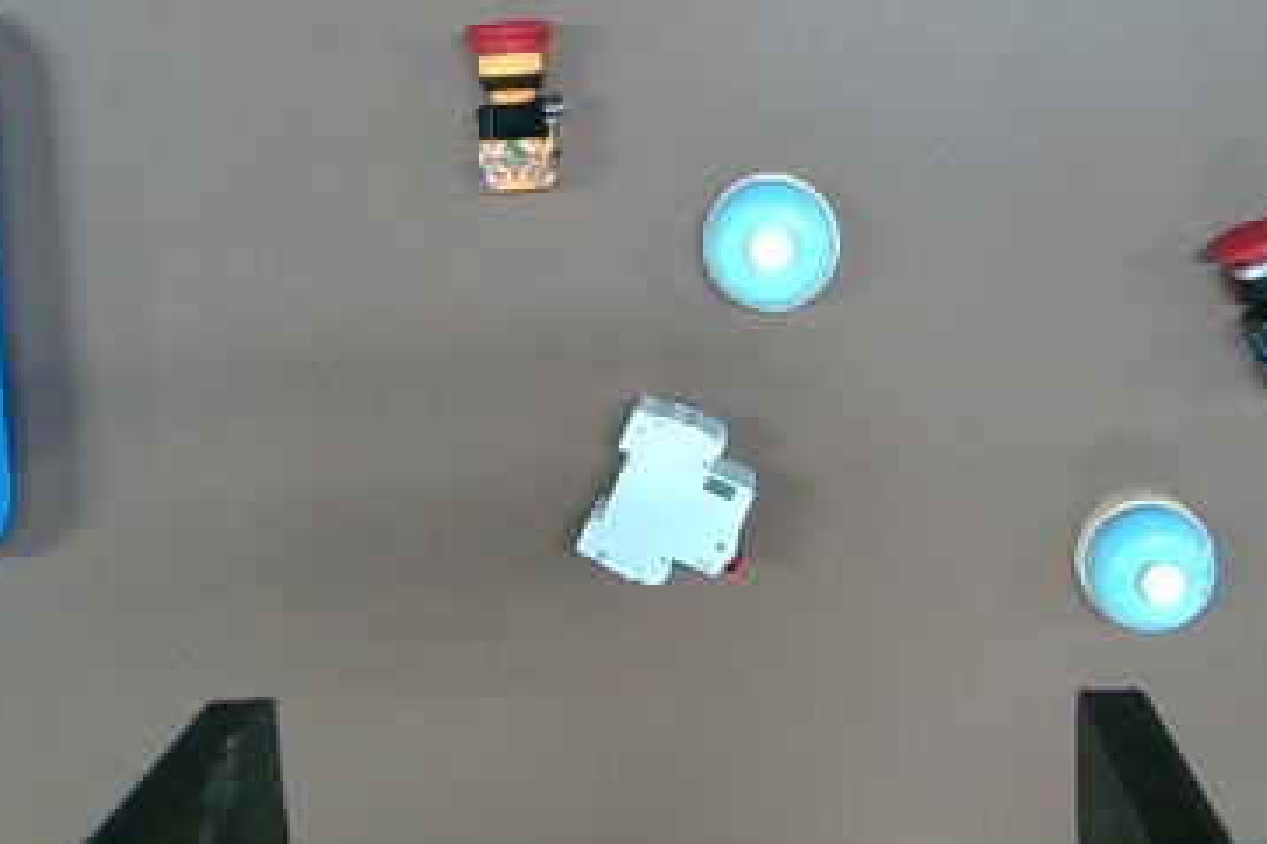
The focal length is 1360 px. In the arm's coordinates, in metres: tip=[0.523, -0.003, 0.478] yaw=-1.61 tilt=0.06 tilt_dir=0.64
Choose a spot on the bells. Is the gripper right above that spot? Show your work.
Bells: at (775, 246)
Where the gripper would land: (773, 290)
Offset right in the picture ≈ 0.002 m
Offset up in the picture ≈ 0.020 m
Picture right, in the arm's axes = (cos(yaw), sin(yaw)) = (cos(-1.61), sin(-1.61)) = (-0.039, -0.999)
Picture up, in the arm's axes = (-sin(yaw), cos(yaw)) = (0.999, -0.039)
Move = offset right × picture right + offset up × picture up = 0.002 × (-0.039, -0.999) + 0.020 × (0.999, -0.039) = (0.020, -0.003) m
Goal = tip + move = (0.523, -0.003) + (0.020, -0.003) = (0.543, -0.006) m
Distance to move = √(0.020² + (-0.003)²) = 0.02022 m
Lined up (within 0.02 m)? 0.02022 ≥ 0.02, so no
